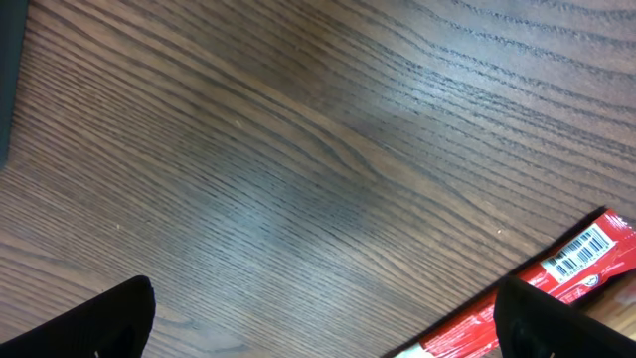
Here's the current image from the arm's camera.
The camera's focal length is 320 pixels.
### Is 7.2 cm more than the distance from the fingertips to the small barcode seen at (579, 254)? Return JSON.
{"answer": false}

